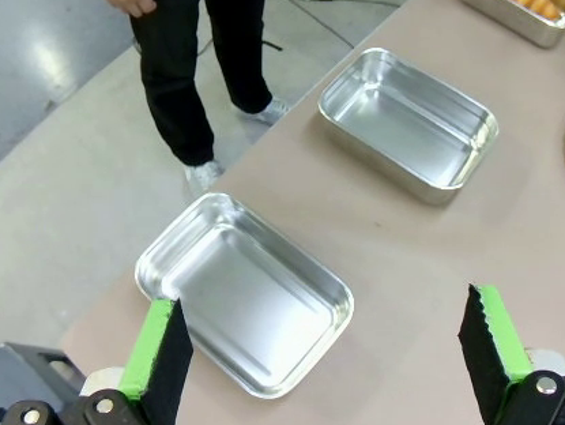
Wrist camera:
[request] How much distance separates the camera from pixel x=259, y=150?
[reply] Approximately 55.8 centimeters
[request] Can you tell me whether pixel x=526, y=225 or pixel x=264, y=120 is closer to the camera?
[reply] Pixel x=526, y=225
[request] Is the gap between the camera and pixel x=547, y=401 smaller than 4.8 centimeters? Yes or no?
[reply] No
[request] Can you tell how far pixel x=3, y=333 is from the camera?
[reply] Approximately 139.7 centimeters
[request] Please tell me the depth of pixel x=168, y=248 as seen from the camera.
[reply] Approximately 46.7 centimeters
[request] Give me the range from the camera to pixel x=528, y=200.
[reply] Approximately 52.9 centimeters
